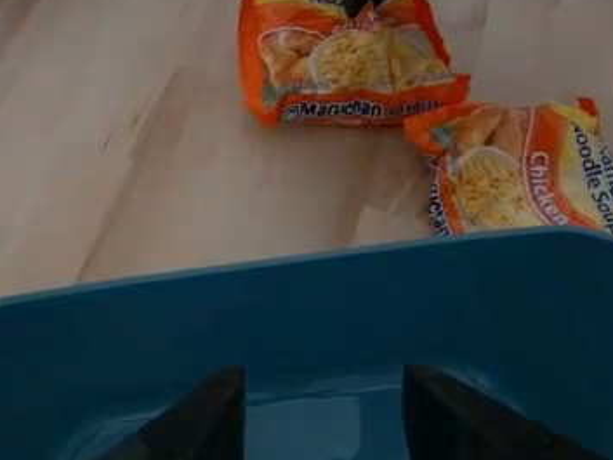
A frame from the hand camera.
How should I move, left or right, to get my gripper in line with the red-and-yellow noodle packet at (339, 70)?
right
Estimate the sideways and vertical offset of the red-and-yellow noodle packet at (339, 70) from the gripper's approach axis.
right by 24 mm, then up by 66 mm
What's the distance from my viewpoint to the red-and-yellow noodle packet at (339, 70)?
327 mm
